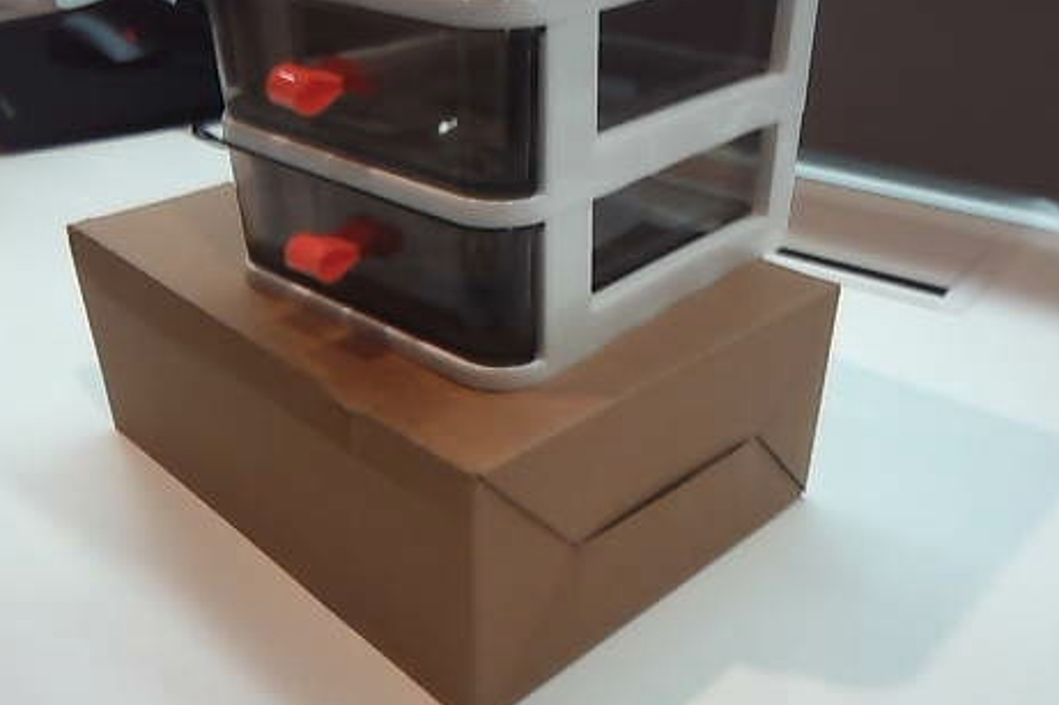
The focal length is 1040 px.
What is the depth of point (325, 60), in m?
0.294
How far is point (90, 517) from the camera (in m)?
0.397
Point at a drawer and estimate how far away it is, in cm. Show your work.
Position in the image: (430, 102)
Endpoints: (359, 159), (382, 14)
Span in pixels = √((382 - 359)² + (159 - 14)²) = 147 px
Actual span ≈ 4.0 cm
Depth = focal length × actual span / span in pixels = 1040 × 4.0 / 147 = 28.3 cm
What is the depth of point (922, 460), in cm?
44.1
